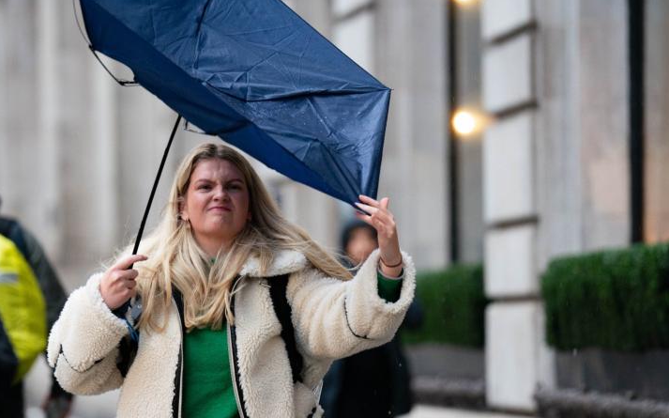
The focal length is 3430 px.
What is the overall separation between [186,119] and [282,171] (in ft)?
1.11

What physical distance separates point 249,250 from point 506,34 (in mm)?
9449

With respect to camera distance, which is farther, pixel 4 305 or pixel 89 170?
pixel 89 170

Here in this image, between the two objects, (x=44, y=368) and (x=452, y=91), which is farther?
(x=44, y=368)

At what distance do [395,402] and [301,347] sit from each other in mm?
7744

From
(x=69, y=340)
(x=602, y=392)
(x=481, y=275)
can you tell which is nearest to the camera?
(x=69, y=340)

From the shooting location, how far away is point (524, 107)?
62.4ft

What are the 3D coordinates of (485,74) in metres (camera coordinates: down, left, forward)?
(-0.79, -0.89, 20.16)

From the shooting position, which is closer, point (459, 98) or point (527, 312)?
point (527, 312)

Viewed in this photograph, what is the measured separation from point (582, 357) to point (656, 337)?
246 centimetres

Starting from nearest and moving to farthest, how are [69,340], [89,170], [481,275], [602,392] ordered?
[69,340]
[602,392]
[481,275]
[89,170]

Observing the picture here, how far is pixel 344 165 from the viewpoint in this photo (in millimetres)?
9825

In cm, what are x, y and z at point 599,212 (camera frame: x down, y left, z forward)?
(2, -139, 1806)

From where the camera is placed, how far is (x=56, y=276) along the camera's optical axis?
15.9 metres

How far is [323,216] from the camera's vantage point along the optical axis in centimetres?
2791

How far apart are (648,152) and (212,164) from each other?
24.6 feet

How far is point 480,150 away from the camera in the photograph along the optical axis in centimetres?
2173

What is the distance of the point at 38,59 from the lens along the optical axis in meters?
50.6

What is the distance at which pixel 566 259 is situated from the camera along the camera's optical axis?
17692 mm

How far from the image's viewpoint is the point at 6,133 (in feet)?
170

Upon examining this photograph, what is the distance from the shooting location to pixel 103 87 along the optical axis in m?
42.6

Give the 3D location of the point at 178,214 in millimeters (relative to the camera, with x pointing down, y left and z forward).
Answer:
(17, 468, 10311)

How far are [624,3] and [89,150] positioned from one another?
27417 millimetres
